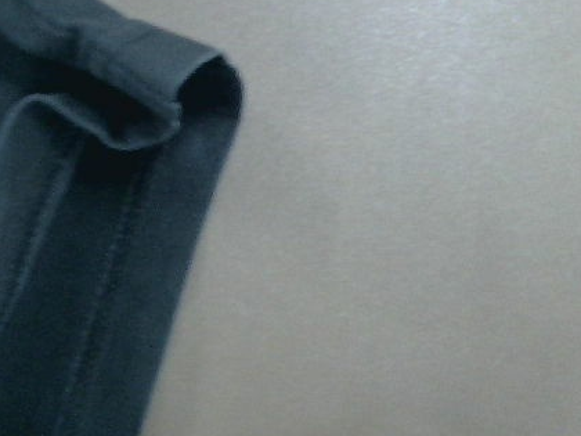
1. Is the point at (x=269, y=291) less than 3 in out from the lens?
No
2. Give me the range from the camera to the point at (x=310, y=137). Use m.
Somewhere near 0.173 m.
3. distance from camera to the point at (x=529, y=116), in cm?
Estimated at 18.1 cm.
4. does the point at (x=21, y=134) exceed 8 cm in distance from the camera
Yes
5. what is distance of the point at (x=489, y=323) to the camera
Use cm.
Around 17.7 cm.
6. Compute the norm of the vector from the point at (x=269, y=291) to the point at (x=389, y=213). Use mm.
My estimate is 38 mm.
